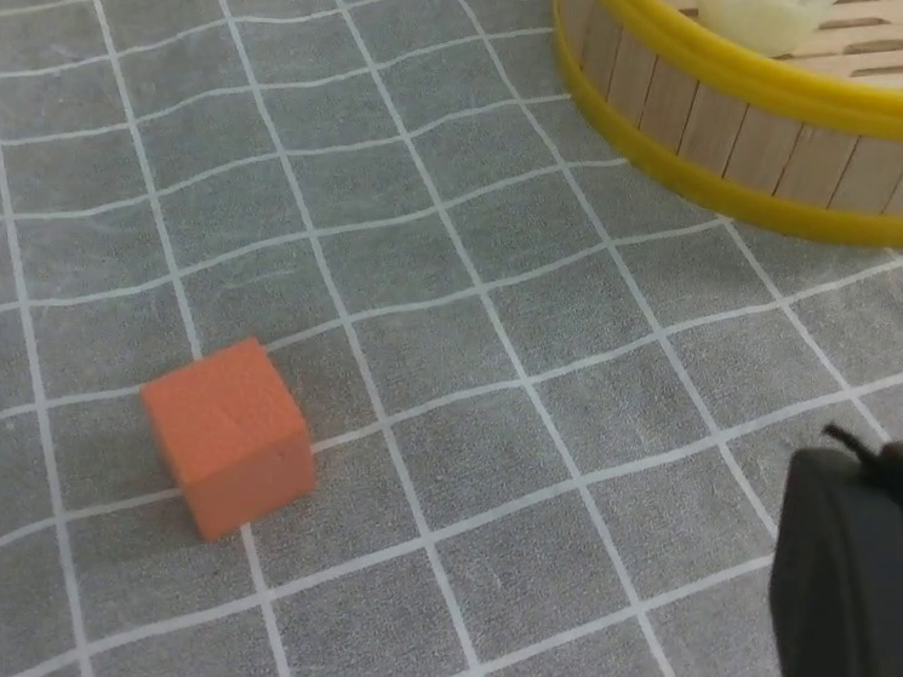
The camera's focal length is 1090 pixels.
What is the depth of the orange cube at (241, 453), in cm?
32.0
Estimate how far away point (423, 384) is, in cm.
34.9
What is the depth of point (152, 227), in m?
0.391
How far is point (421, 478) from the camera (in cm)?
33.1
